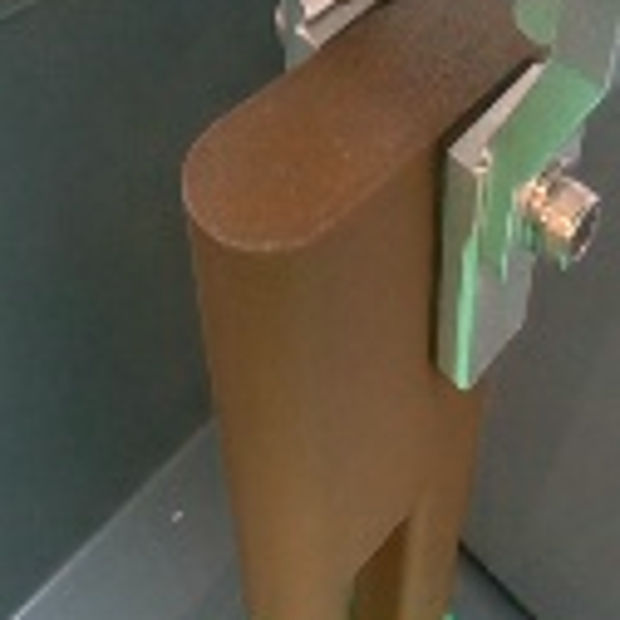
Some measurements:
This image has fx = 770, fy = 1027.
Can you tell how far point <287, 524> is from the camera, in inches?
5.3 inches.
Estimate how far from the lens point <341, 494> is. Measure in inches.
5.4 inches.
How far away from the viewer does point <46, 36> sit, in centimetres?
24.3 centimetres.
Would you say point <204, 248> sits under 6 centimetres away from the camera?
No.
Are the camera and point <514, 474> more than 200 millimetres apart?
Yes.
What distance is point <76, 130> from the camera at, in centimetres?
25.7 centimetres.
